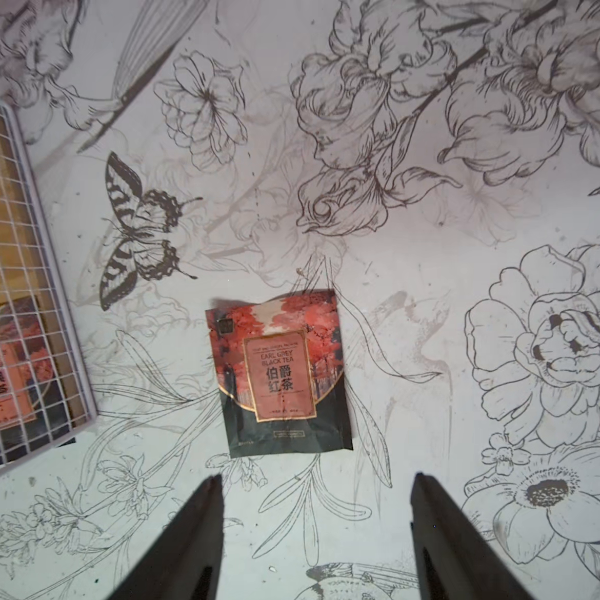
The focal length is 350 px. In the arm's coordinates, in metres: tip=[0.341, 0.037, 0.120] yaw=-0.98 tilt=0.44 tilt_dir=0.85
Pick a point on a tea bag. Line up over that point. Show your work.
Tea bag: pixel (277, 374)
Going straight down, the gripper lands at: (342, 386)
Error right in the picture ≈ -0.039 m
Error up in the picture ≈ 0.005 m
Picture right, in the arm's axes = (cos(yaw), sin(yaw)) = (cos(-0.98), sin(-0.98)) = (0.557, -0.830)
Picture up, in the arm's axes = (-sin(yaw), cos(yaw)) = (0.830, 0.557)
Move = error right * picture right + error up * picture up = -0.039 * (0.557, -0.830) + 0.005 * (0.830, 0.557) = (-0.018, 0.035) m
New position = tip + move = (0.341, 0.037) + (-0.018, 0.035) = (0.323, 0.072) m
Distance to move = sqrt((-0.018)^2 + 0.035^2) = 0.039 m
Lined up already (within 0.02 m)? 0.039 >= 0.02, so no
